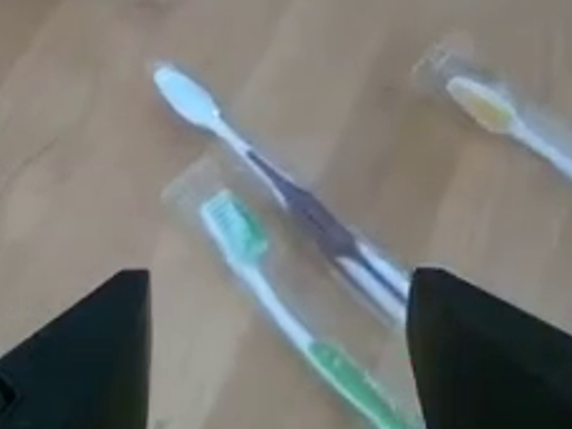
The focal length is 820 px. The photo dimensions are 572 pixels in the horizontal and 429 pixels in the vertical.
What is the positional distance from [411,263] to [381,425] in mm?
62

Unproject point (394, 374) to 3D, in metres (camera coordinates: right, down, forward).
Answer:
(0.037, 0.057, 0.302)

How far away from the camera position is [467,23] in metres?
0.36

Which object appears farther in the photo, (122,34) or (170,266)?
(122,34)

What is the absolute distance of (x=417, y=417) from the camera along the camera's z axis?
0.976 feet

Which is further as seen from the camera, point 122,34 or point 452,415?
point 122,34

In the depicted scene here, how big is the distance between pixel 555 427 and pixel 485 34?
30.9 cm

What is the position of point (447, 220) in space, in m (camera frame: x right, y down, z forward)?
(0.061, 0.002, 0.327)

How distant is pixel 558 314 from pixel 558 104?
9.0 centimetres

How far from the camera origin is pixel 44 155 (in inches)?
12.78

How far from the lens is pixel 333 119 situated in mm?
340

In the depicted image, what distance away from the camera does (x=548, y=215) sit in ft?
1.08

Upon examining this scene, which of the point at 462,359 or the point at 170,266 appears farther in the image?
the point at 170,266

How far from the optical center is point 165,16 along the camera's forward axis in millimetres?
353

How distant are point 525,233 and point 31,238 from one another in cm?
19.1

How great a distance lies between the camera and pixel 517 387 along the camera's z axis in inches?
3.16

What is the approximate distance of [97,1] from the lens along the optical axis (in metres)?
0.35

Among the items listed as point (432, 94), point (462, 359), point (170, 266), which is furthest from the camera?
point (432, 94)

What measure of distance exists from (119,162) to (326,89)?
0.302ft

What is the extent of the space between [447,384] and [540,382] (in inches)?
0.82

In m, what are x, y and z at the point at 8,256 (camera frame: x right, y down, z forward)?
(-0.108, 0.016, 0.308)

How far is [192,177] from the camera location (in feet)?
1.07

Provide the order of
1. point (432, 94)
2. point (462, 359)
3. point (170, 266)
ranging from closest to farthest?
point (462, 359), point (170, 266), point (432, 94)
